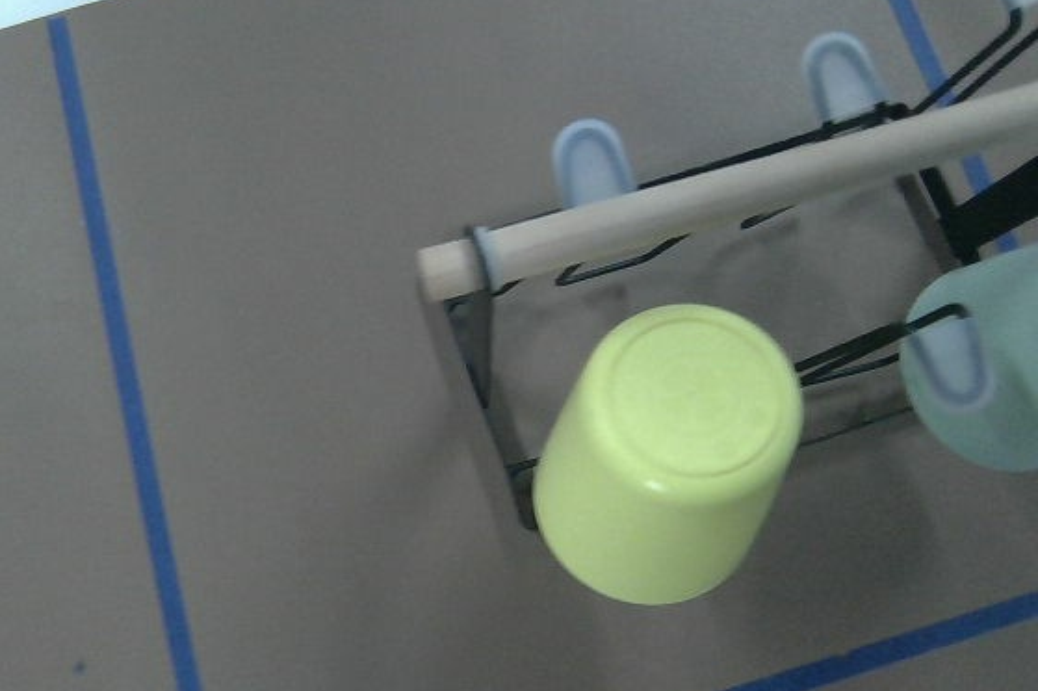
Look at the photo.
estimated width of the green cup located at <673, 443> (millimetres) ... 59
the green cup located at <673, 443> observed depth (millimetres) ... 217
